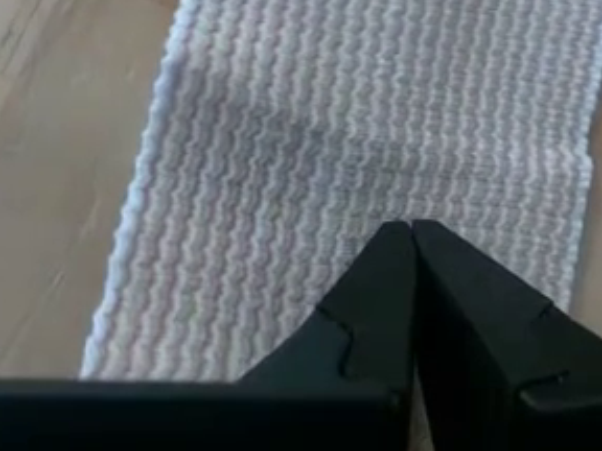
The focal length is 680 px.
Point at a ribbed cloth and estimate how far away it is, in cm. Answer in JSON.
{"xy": [381, 78], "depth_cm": 11.4}
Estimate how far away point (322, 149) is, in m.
0.109
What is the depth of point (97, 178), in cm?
10.4
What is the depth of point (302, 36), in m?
0.112
